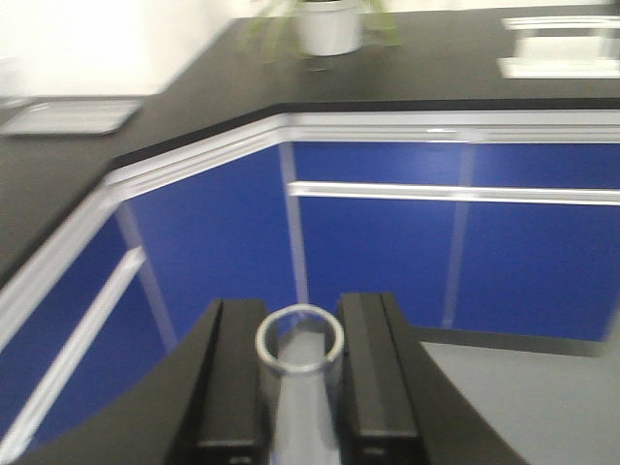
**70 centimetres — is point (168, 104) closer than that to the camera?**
no

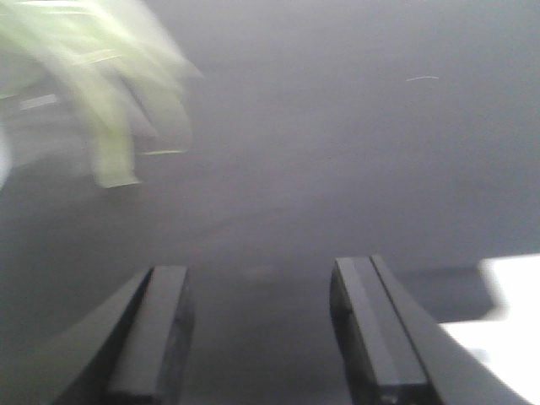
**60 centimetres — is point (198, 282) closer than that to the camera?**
yes

